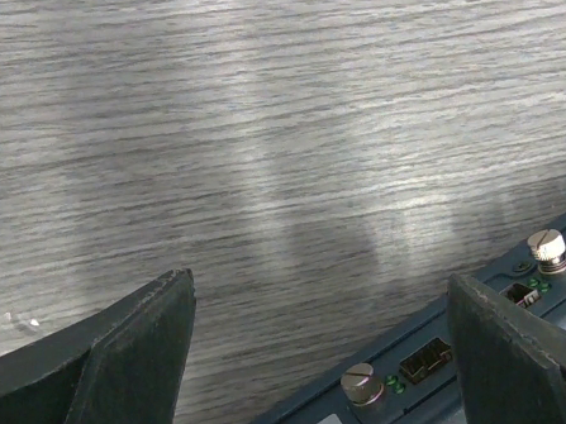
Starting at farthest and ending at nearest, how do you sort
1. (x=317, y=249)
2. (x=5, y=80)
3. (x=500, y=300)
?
(x=317, y=249) > (x=5, y=80) > (x=500, y=300)

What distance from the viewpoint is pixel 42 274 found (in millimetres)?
149

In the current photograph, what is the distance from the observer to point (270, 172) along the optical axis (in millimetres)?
159

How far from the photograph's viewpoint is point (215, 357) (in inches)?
6.39

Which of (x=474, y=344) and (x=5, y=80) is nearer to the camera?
(x=474, y=344)

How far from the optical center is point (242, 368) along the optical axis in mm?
165

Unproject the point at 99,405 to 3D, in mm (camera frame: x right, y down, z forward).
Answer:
(-30, 31, 91)

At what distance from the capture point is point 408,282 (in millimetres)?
173

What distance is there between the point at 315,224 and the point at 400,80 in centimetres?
5.1

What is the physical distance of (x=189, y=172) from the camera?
15.4 cm

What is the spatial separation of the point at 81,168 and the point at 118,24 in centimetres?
3.9

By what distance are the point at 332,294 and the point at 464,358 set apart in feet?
0.17

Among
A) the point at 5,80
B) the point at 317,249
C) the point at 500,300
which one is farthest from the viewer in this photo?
the point at 317,249

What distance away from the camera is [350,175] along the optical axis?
0.17 metres

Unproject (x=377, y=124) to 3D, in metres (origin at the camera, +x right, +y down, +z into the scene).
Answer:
(0.029, -0.027, 0.165)

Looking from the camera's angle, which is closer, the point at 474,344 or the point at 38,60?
the point at 474,344

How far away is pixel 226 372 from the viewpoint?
16.3 centimetres

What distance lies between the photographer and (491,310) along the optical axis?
107mm

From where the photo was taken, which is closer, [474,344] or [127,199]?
[474,344]

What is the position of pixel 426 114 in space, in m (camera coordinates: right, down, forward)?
(0.045, -0.030, 0.168)

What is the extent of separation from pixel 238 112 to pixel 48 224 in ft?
0.19

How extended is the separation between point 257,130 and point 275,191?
0.060ft

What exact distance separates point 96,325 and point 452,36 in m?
0.13
